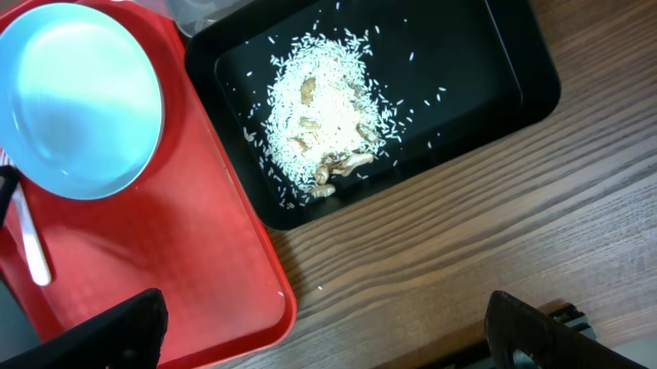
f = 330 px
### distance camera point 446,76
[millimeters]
297 mm.

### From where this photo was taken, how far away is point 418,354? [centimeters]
34.5 cm.

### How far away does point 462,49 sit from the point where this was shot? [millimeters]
292 mm.

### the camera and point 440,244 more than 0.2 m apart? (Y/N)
Y.

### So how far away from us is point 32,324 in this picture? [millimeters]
383 mm.

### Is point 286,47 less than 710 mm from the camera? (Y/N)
Y.

